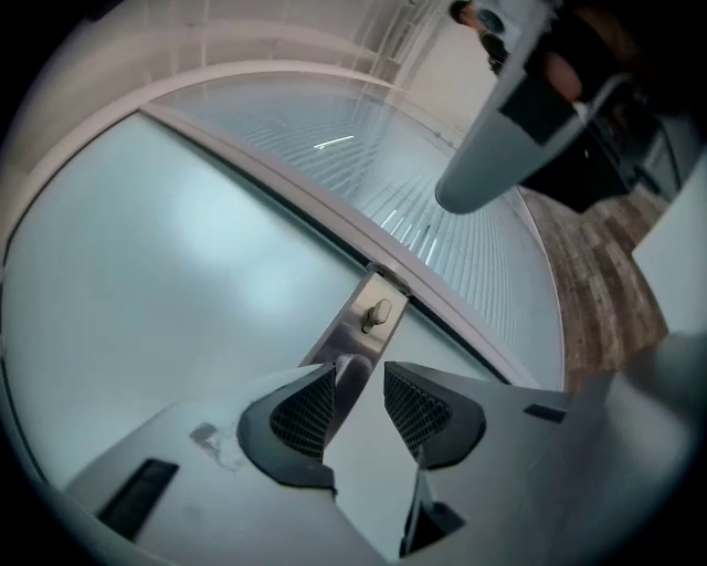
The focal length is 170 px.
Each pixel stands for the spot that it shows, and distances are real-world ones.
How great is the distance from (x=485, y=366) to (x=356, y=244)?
0.306 metres

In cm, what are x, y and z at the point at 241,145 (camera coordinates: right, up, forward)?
(-21.3, 25.4, 22.1)

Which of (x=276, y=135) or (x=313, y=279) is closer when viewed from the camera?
(x=313, y=279)

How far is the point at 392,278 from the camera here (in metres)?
0.222

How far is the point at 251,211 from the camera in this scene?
0.685 ft

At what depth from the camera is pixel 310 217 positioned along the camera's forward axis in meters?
0.223

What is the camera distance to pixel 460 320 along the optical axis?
23.2 centimetres

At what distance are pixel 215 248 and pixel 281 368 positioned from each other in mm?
168

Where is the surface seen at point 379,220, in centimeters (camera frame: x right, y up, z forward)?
(4.0, 10.6, 27.8)

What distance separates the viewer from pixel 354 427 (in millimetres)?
159

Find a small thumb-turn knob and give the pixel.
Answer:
[380, 314]

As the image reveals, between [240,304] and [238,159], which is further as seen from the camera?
[238,159]

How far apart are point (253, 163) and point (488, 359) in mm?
519

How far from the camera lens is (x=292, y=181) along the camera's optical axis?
226 mm

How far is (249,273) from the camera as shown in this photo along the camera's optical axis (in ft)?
0.587

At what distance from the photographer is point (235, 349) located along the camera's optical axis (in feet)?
0.477

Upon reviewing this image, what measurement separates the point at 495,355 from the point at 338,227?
0.343m
